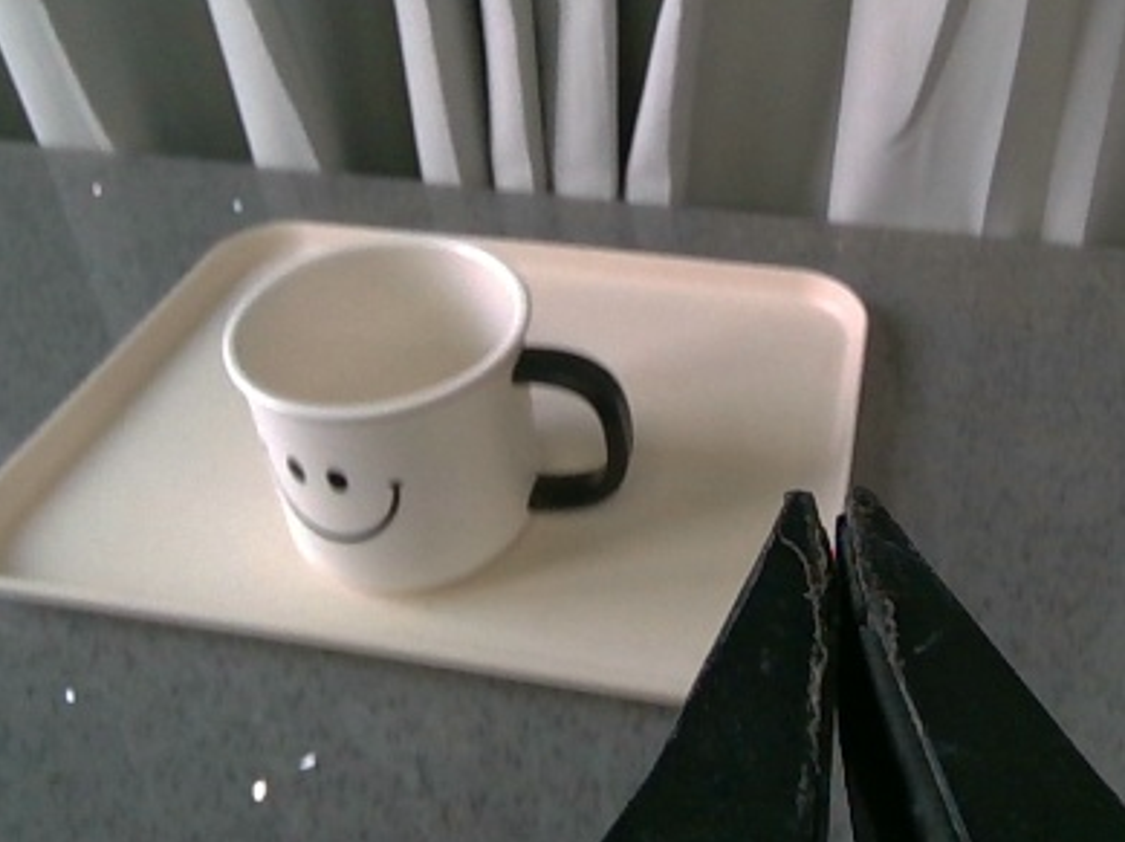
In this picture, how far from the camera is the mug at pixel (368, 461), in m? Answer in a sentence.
The camera sees the mug at pixel (368, 461) at a depth of 0.344 m.
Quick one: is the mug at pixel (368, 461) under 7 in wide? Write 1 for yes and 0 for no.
1
